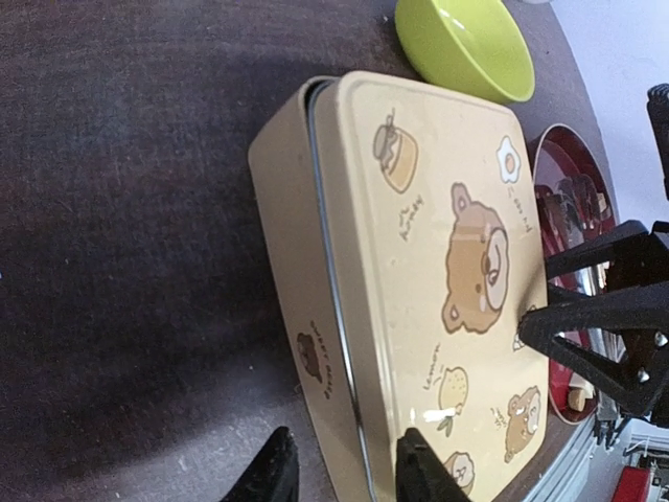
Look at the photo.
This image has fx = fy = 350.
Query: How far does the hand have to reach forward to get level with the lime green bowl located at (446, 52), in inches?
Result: about 5.1 inches
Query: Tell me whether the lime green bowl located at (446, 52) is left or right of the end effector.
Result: right
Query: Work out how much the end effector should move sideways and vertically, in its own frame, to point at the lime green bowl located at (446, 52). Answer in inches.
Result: 2.1 inches right and 4.8 inches up
